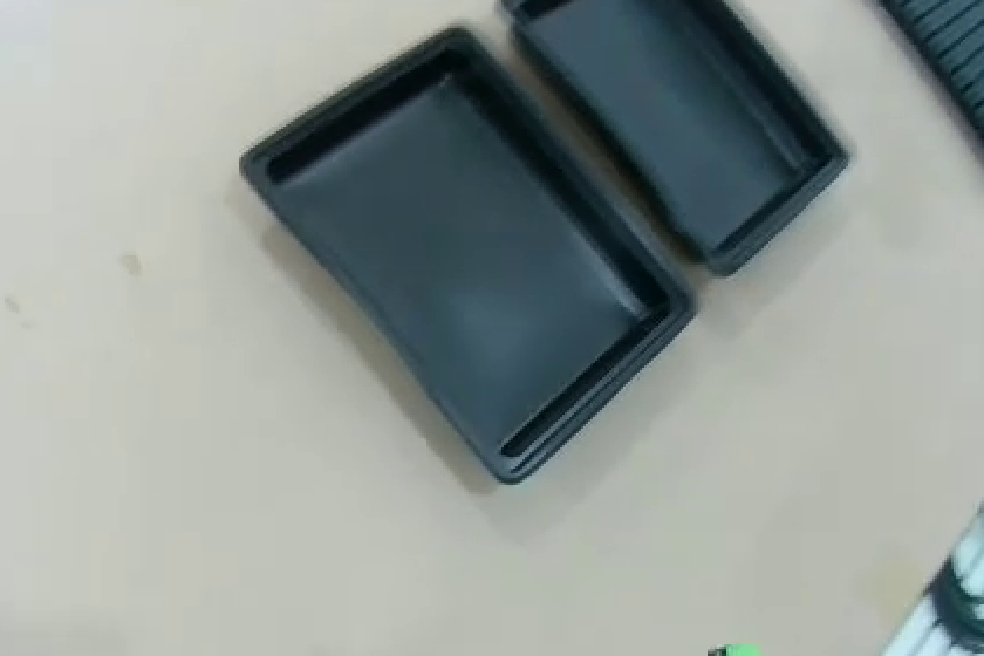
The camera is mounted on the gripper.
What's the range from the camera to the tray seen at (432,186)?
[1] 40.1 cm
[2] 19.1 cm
1

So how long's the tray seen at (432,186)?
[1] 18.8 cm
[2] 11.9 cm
1

